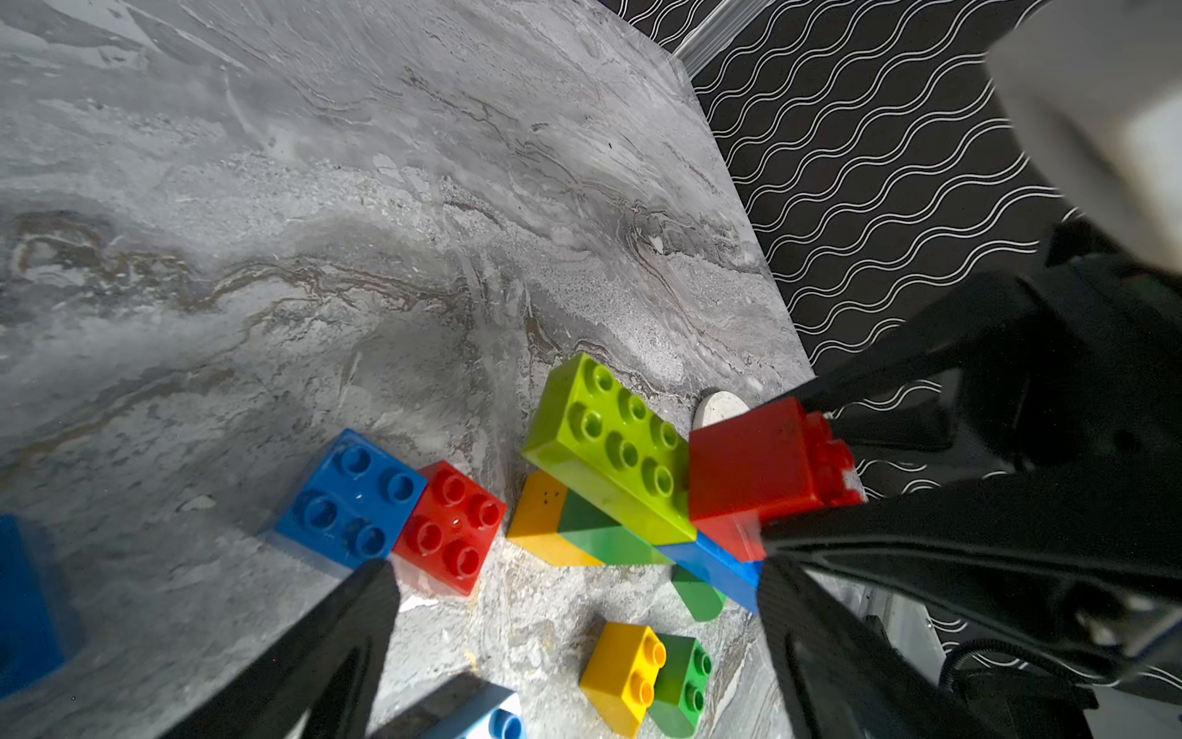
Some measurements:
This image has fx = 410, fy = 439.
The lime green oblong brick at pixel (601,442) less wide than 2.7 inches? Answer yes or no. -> Yes
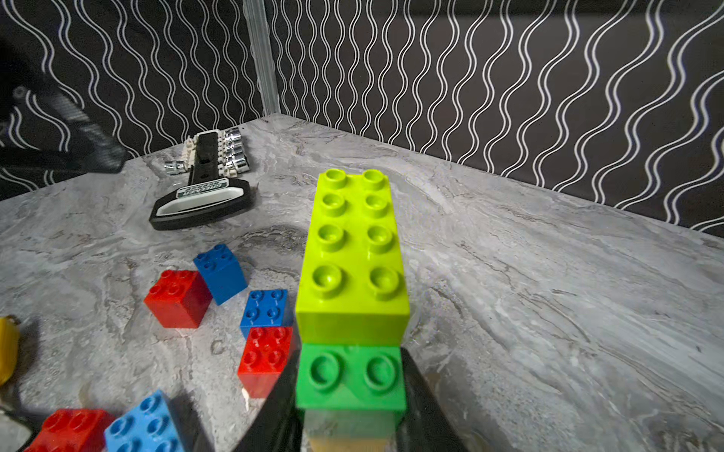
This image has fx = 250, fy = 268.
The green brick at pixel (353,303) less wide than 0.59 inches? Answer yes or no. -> No
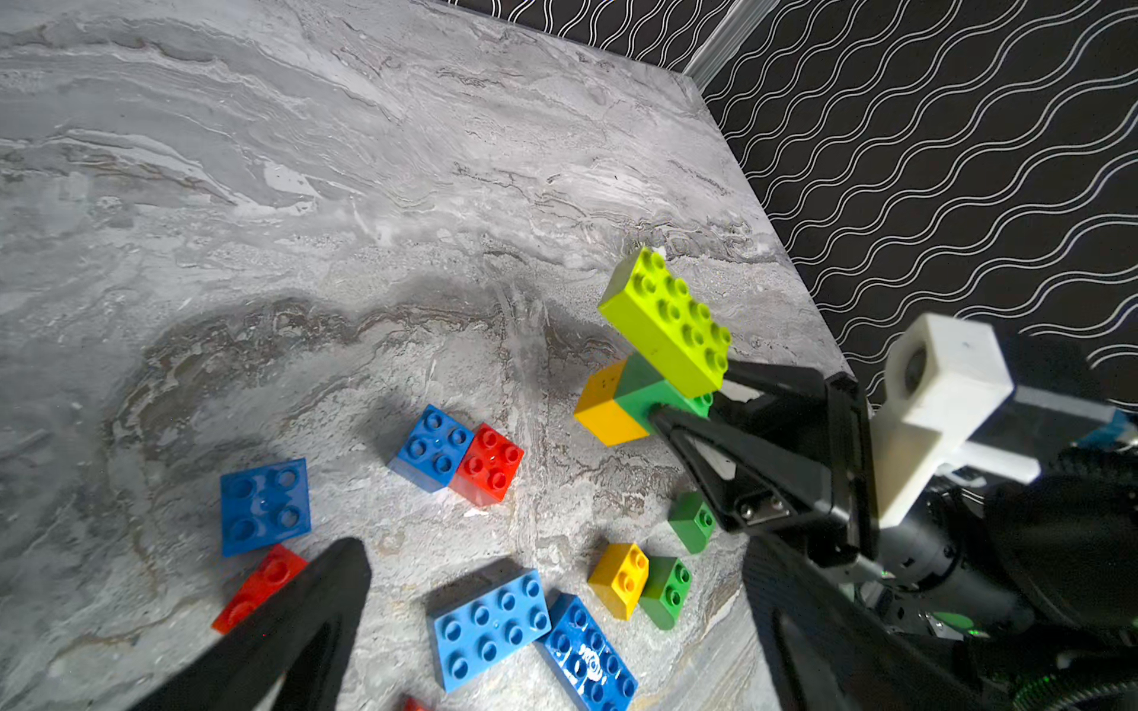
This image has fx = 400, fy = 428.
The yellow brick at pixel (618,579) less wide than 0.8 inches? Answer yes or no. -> No
